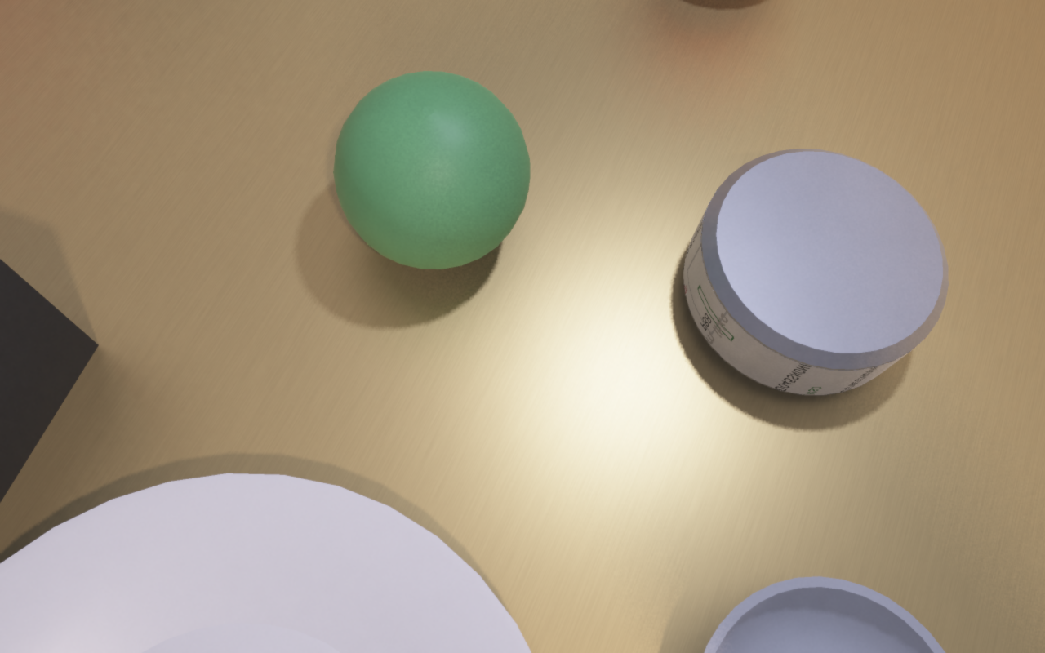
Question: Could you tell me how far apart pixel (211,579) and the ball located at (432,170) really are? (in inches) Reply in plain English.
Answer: Close to 5.6 in.

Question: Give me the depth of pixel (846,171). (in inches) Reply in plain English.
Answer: It's 11.4 in away.

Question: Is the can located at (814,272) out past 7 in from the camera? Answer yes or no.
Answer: yes

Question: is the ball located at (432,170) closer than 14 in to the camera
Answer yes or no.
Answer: yes

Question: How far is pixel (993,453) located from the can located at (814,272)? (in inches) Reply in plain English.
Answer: About 3.7 in.

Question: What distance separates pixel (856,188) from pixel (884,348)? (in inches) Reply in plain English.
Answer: Estimated: 2.4 in.

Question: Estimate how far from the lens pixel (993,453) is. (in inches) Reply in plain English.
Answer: Roughly 11.3 in from the viewpoint.

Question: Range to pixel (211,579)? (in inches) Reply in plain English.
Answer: Roughly 9.8 in.

